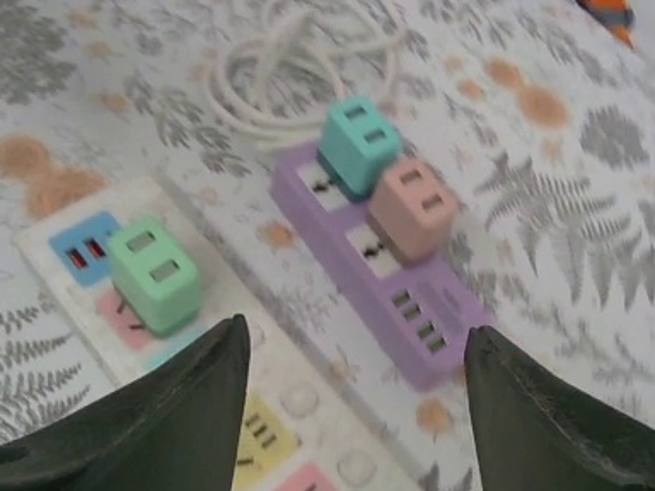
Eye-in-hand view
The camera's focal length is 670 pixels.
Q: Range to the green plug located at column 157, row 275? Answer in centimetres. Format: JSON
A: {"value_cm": 29.2}
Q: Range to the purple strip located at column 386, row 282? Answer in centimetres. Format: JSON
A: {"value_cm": 36.8}
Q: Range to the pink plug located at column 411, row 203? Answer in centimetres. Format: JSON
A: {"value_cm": 34.1}
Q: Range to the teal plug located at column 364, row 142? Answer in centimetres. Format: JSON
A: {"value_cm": 35.5}
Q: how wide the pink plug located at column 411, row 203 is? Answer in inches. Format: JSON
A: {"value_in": 1.8}
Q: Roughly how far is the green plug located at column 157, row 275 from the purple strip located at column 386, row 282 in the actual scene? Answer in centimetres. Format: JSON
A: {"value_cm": 12.8}
